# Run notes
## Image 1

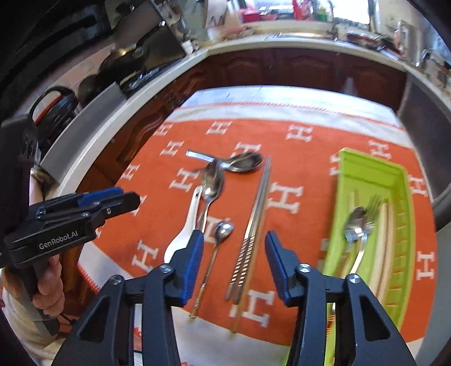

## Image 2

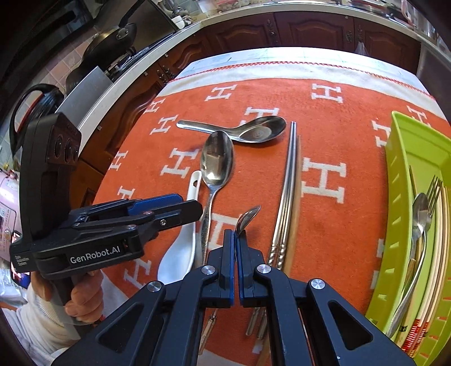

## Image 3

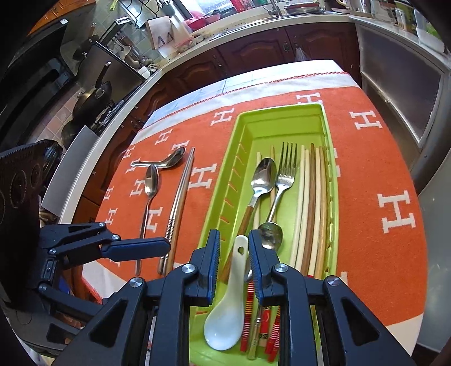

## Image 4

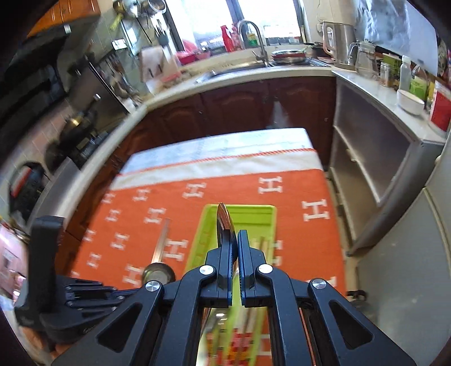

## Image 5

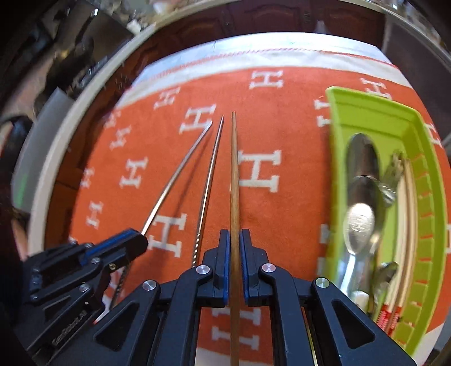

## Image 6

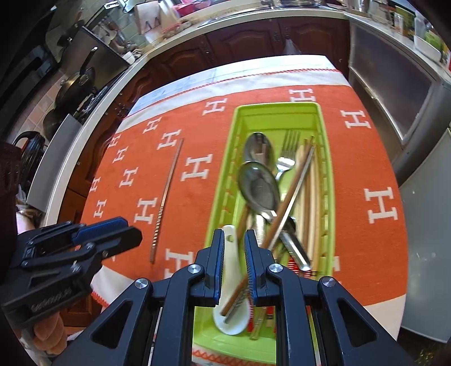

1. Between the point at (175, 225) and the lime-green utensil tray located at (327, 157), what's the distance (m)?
~0.213 m
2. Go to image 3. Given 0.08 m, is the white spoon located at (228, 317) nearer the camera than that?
No
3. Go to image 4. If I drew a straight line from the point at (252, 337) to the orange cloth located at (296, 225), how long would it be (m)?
The distance is about 0.201 m.
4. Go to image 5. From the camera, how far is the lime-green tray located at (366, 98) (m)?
0.112 m.
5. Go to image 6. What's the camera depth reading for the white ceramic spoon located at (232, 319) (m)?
0.147 m.
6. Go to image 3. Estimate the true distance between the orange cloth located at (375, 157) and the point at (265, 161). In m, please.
Straight line: 0.145 m.
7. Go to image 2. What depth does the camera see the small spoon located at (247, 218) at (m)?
It's 0.122 m away.
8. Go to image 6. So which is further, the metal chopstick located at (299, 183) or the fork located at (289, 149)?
The fork is further.
